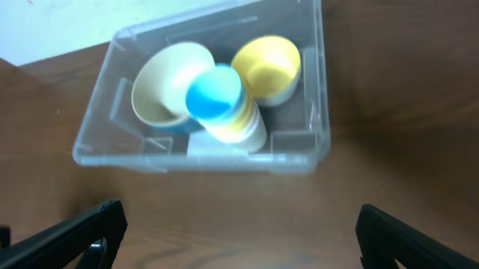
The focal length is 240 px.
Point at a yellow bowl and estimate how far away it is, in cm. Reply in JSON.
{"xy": [266, 60], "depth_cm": 43.9}
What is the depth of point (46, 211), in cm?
54.4
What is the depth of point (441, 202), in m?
0.310
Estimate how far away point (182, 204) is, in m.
0.435
